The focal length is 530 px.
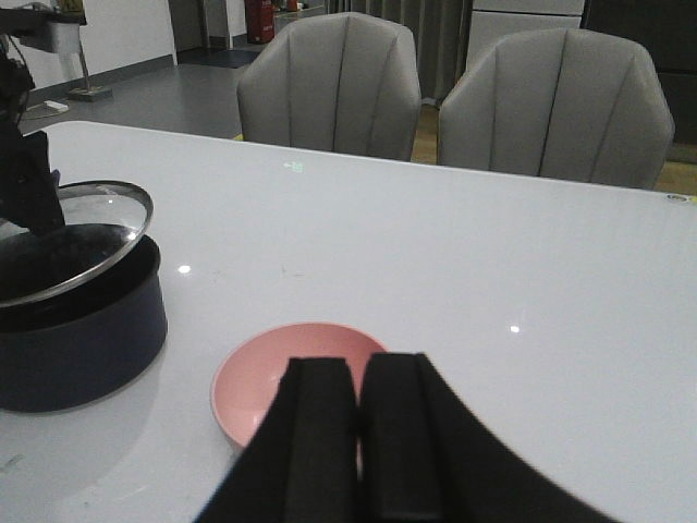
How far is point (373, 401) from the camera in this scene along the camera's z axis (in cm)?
9.3

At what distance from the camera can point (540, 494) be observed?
0.070 metres

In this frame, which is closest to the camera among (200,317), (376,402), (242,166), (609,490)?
(376,402)

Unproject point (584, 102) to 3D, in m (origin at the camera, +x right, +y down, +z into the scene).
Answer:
(0.524, -0.320, 1.186)

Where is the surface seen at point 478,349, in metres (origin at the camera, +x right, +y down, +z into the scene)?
(0.124, 0.093, 0.500)

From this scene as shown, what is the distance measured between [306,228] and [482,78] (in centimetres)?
71.5

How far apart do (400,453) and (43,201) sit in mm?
400

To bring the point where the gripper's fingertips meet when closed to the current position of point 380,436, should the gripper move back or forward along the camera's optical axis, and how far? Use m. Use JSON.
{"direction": "back", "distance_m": 0.032}

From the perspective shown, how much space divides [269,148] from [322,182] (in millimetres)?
187

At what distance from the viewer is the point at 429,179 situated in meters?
0.862

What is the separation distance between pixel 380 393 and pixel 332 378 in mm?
10

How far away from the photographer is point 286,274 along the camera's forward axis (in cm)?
60.9

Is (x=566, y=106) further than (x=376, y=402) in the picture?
Yes

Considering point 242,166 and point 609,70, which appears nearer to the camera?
point 242,166

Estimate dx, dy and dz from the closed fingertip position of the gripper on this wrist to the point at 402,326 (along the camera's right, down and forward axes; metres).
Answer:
(0.053, 0.044, 0.411)

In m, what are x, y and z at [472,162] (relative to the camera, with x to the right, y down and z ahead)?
(0.296, -0.202, 1.259)

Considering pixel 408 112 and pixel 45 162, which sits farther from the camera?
pixel 408 112

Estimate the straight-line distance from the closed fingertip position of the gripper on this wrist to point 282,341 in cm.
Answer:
32.1

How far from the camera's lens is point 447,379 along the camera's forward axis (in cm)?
46.5

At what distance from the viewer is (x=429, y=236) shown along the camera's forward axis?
0.690 metres

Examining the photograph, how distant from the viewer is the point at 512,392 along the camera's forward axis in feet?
1.485

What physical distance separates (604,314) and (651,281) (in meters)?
0.101

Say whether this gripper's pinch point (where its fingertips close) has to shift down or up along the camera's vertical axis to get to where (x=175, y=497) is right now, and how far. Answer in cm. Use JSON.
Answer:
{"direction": "down", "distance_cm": 13.6}

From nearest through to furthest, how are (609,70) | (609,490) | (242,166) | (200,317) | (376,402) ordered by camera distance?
(376,402)
(609,490)
(200,317)
(242,166)
(609,70)

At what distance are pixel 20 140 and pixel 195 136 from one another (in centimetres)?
68.0

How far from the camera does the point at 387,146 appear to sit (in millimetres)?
1329

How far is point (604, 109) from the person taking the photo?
1.163 meters
